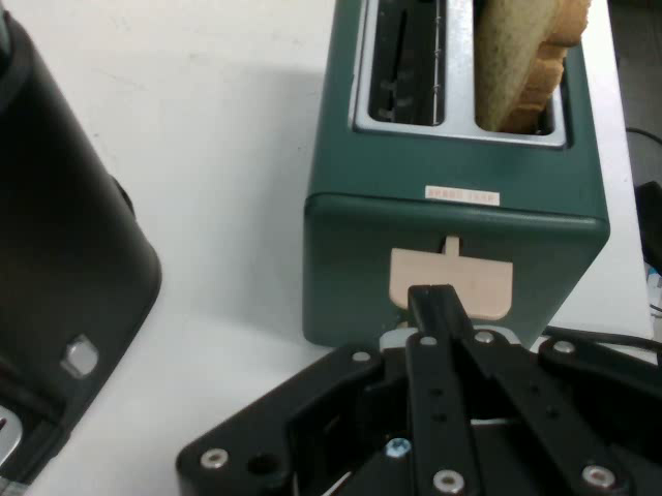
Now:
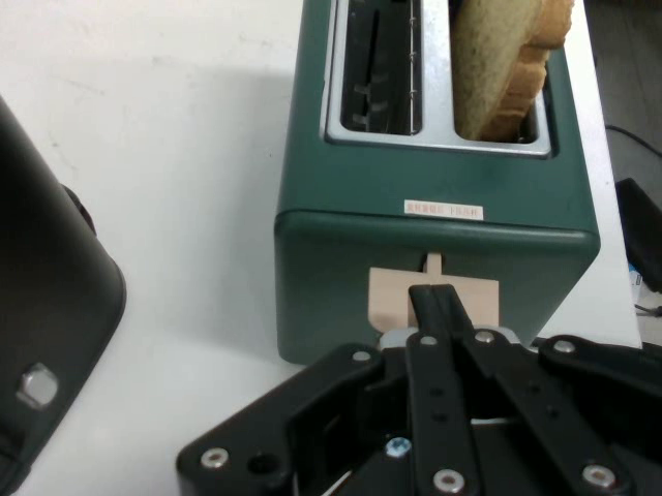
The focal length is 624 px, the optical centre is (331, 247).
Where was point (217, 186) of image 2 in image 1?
[248, 177]
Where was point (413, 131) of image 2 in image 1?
[436, 123]
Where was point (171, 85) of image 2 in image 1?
[205, 80]
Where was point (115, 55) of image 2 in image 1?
[153, 51]
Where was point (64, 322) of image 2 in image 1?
[106, 298]
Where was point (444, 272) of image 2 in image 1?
[461, 254]
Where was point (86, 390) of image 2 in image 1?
[123, 363]
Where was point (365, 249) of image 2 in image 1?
[388, 231]
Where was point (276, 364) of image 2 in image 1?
[301, 345]
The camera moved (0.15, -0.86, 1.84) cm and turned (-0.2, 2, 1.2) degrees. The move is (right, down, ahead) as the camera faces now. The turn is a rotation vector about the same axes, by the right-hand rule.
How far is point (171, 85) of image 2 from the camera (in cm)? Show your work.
Match in image 1: (205, 80)
Lens distortion: small
Without the rotation = (205, 80) rotated by (0.2, -2, -1.2) degrees = (178, 79)
Shift in x = 178 − 171 = 7 px, too small to triangulate
Estimated depth ≈ 48.2 cm
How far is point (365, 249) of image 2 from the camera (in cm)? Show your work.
Match in image 1: (388, 231)
Lens distortion: small
Without the rotation = (388, 231) rotated by (0.2, -2, -1.2) degrees = (366, 228)
Shift in y = 228 − 249 = -21 px
Pixels from centre = 228 − 247 = -19 px
Depth = (focal length × move down − pixels from centre × move ahead) ÷ shift = (624 × (-0.86) − (-19) × 1.84) ÷ (-21) = (-536.64 − (-34.96)) ÷ (-21) = -501.68 ÷ (-21) = 23.9 cm
